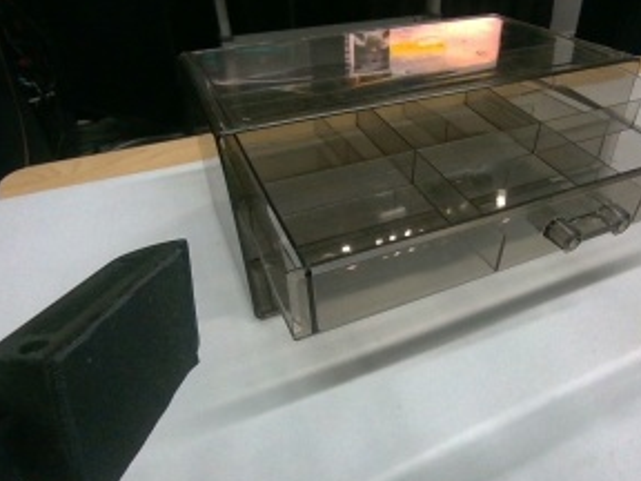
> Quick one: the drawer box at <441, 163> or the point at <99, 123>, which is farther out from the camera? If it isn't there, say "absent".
point at <99, 123>
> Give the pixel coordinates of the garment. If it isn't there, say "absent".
absent
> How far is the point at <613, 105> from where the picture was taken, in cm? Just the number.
26.1
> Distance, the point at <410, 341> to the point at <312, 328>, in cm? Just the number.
9.3
